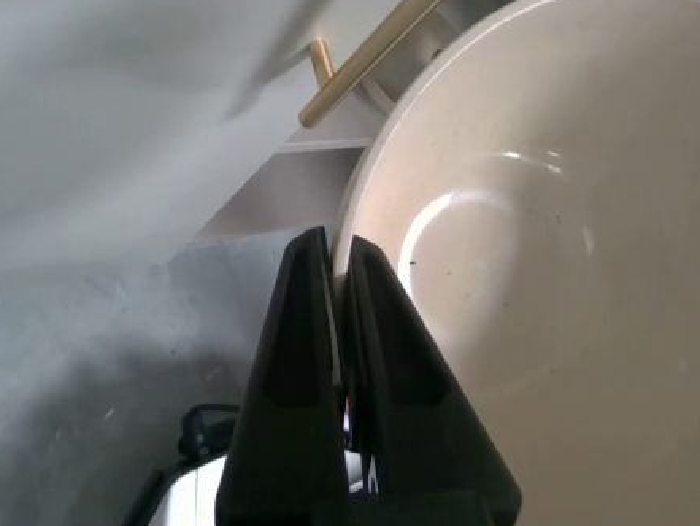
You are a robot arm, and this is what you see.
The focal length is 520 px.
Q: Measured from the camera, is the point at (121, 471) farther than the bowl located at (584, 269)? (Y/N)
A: Y.
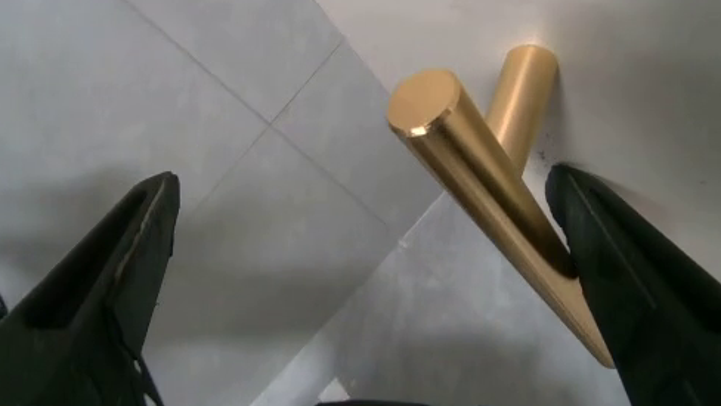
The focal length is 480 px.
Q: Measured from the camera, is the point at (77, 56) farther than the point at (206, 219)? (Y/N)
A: N.
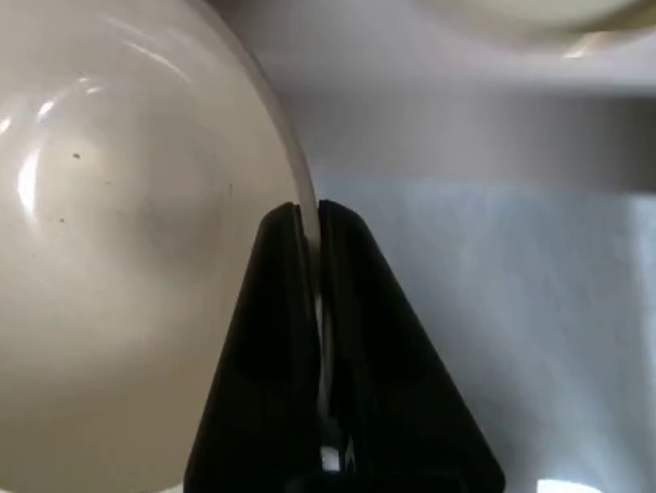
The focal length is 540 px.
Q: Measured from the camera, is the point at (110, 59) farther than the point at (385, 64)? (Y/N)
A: N.
